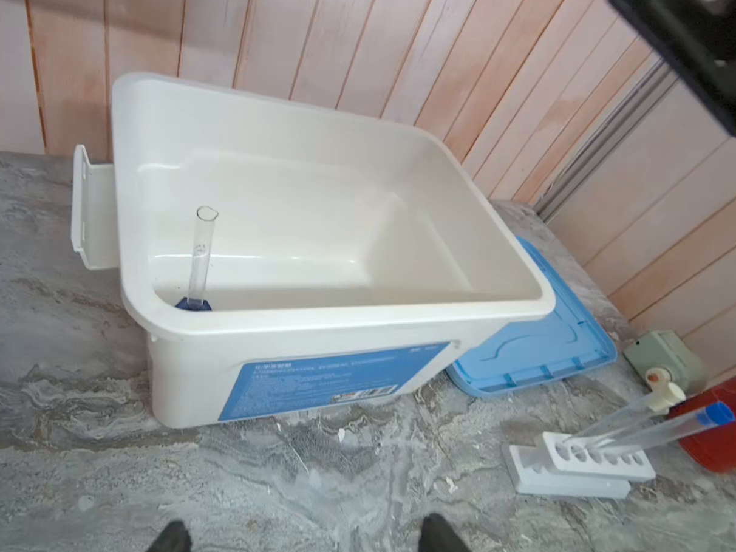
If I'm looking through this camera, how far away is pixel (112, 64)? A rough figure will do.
410mm.

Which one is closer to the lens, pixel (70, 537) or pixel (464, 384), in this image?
Pixel (70, 537).

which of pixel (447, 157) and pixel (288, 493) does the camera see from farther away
Pixel (447, 157).

